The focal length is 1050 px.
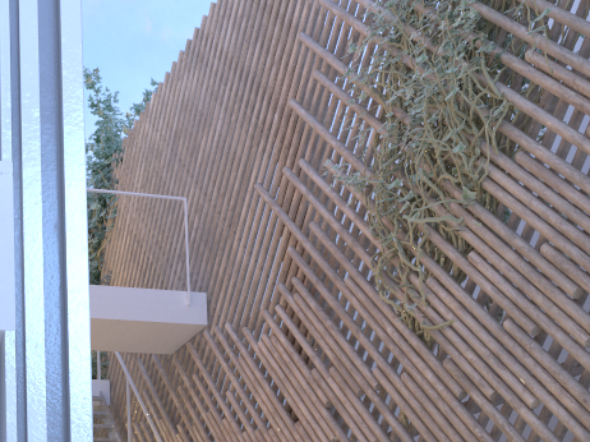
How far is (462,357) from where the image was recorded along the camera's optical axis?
3.26 metres

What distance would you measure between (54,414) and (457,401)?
7.87ft

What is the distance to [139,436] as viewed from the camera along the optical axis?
591cm

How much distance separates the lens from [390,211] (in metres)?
3.64

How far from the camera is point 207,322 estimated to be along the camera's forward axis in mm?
5330

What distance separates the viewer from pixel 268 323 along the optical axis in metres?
4.53

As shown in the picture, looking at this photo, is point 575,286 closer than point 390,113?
Yes

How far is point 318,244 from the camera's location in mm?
4357

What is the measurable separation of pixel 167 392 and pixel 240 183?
1298 millimetres

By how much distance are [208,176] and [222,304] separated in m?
0.70

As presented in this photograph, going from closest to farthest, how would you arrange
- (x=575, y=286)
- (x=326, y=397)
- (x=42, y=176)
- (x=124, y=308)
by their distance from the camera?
(x=42, y=176)
(x=575, y=286)
(x=326, y=397)
(x=124, y=308)

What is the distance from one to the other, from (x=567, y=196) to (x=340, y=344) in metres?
1.24

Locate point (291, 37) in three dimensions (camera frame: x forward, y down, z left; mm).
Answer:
(4860, -725, 20)

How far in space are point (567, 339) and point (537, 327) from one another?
146mm

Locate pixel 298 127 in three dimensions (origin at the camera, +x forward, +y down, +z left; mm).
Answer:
(4674, -359, -9)

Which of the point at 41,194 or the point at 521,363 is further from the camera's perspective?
the point at 521,363

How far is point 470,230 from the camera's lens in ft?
11.0

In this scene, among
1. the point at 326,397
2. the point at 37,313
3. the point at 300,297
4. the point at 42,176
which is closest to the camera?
the point at 37,313

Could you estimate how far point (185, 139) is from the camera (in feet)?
19.4

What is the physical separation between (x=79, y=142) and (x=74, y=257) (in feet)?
0.38

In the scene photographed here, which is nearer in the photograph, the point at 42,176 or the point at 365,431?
the point at 42,176

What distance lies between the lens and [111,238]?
699 cm

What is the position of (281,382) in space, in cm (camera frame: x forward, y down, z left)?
(436, 65, 5)
